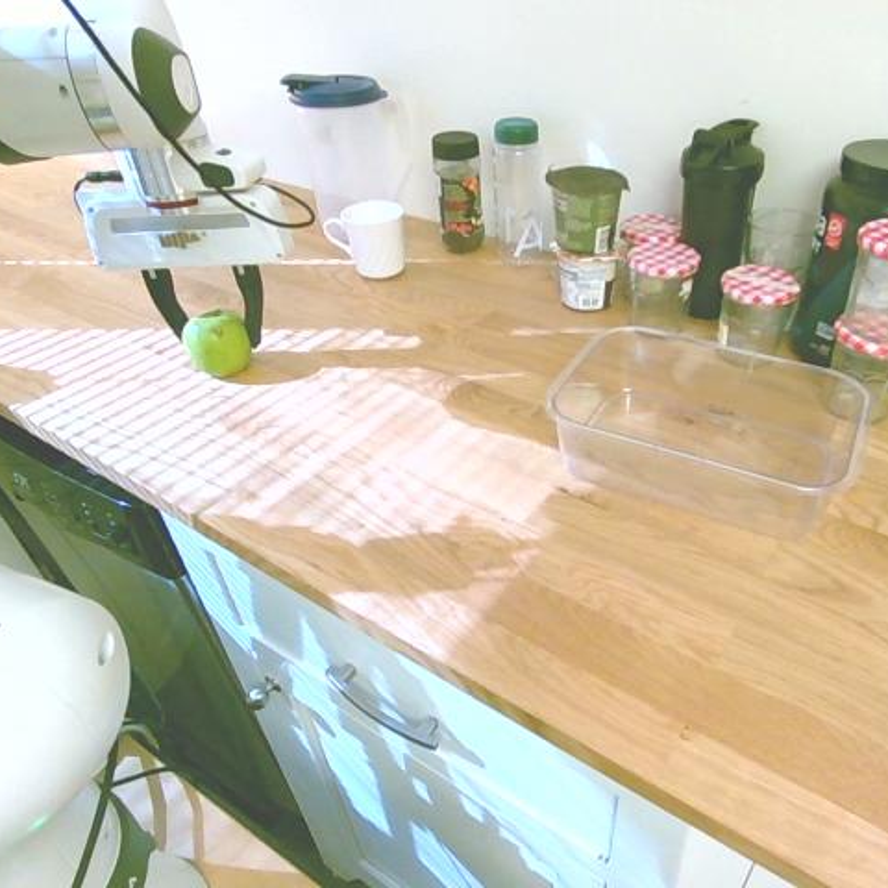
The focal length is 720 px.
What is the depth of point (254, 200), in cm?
71.0
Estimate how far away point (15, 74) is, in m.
0.548
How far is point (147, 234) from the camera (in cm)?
73.5
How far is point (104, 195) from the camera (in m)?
0.717
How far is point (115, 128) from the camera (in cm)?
58.3
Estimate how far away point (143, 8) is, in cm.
61.5
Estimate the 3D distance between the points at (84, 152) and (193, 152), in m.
0.103
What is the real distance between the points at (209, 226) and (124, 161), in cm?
8.9
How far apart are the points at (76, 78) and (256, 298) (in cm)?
26.1
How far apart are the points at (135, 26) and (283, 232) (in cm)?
21.5
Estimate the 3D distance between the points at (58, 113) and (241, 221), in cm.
18.4
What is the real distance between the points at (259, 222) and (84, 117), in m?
0.176
